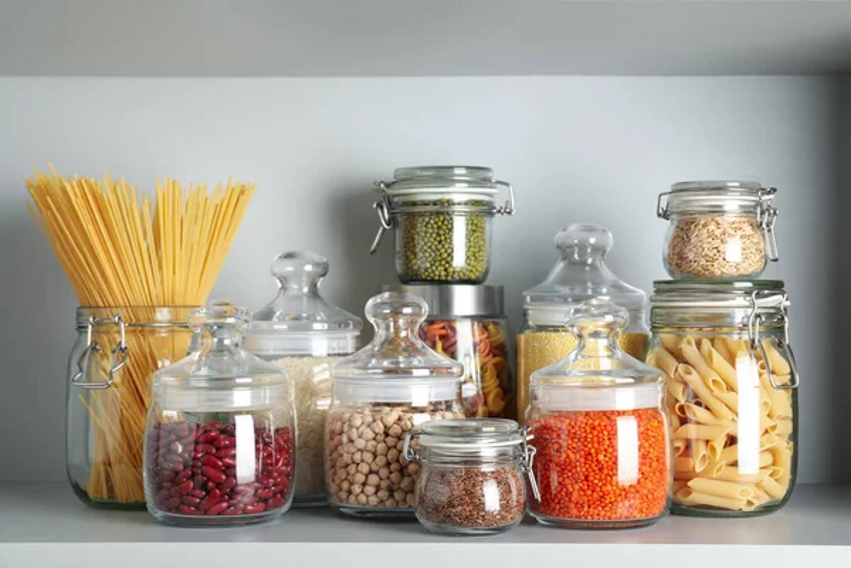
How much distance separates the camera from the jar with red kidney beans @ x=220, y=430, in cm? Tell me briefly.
The jar with red kidney beans @ x=220, y=430 sits about 127 centimeters away.
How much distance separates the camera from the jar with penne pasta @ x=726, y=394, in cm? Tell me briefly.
The jar with penne pasta @ x=726, y=394 sits about 132 centimeters away.
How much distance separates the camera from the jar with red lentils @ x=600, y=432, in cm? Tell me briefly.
The jar with red lentils @ x=600, y=432 sits about 126 centimeters away.
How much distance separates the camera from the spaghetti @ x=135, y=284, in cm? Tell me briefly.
The spaghetti @ x=135, y=284 sits about 137 centimeters away.
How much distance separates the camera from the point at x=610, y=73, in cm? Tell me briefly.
The point at x=610, y=73 sits about 154 centimeters away.
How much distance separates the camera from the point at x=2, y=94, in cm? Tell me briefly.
The point at x=2, y=94 sits about 155 centimeters away.
